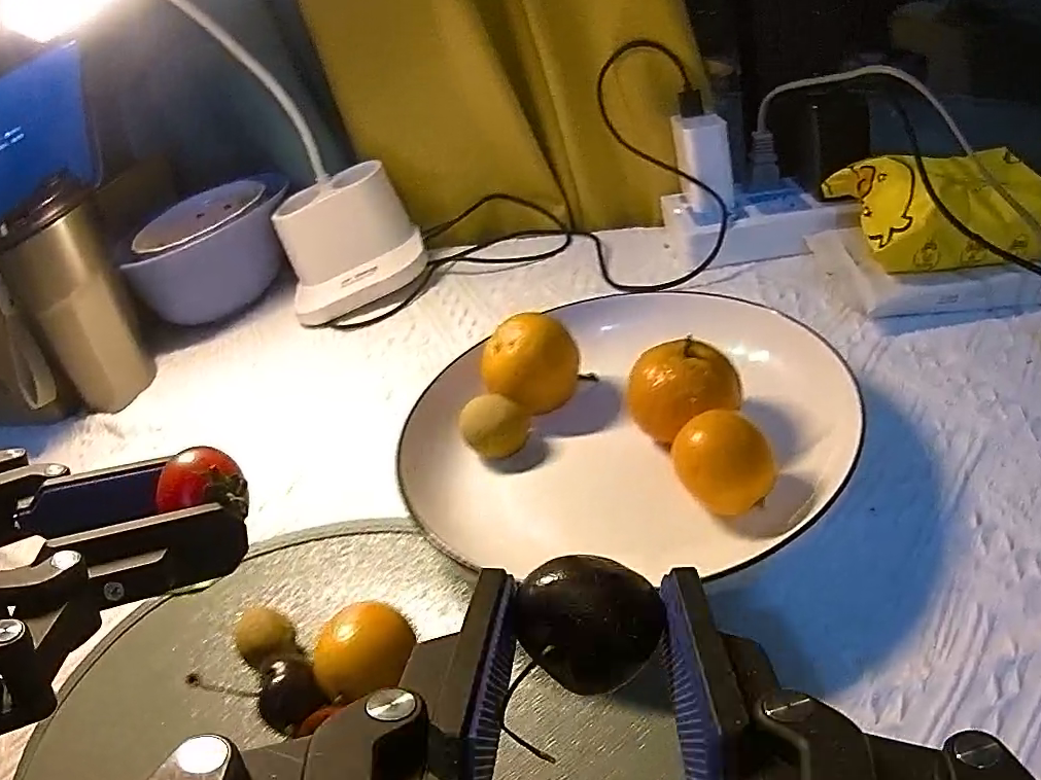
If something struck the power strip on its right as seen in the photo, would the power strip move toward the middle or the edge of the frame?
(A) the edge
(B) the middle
(B)
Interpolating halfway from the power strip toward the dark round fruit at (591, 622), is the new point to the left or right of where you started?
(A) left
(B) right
(A)
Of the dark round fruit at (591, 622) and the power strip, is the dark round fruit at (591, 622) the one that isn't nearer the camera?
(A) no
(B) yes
(A)
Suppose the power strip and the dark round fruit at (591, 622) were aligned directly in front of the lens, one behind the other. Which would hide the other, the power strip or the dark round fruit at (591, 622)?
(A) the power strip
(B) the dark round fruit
(B)
